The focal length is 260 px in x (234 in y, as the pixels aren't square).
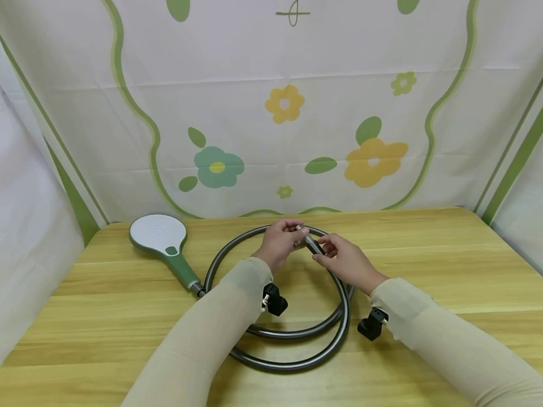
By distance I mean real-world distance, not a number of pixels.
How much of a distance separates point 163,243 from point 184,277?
117 mm

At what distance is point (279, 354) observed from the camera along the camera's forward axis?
425mm

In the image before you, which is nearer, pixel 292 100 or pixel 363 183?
pixel 292 100

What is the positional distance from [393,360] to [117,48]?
75.2cm

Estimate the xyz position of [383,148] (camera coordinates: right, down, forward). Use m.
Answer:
(0.266, -0.144, 0.625)

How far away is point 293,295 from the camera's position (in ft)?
1.699

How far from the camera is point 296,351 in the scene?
0.429 meters

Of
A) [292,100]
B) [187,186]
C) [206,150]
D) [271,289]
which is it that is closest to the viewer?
[271,289]

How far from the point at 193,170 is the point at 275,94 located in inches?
10.81

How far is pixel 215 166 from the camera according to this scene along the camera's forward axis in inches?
24.94

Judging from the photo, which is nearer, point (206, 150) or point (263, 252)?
point (263, 252)

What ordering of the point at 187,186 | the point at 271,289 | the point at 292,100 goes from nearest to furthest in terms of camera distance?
the point at 271,289 → the point at 292,100 → the point at 187,186

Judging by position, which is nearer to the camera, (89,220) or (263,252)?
(263,252)

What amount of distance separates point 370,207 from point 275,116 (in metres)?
0.383

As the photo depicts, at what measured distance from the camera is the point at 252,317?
1.213 feet

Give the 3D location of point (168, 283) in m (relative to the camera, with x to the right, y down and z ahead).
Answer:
(-0.218, 0.188, 0.551)

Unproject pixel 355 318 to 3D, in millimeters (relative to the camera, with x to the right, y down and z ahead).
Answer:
(155, 235, 486)

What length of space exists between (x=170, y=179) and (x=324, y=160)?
38.4 centimetres

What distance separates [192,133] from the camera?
1.903ft

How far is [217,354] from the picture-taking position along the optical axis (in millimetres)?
307

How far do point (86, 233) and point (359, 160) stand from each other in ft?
2.337

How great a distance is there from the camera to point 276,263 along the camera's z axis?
0.439m

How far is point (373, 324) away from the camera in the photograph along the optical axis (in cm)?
40.1
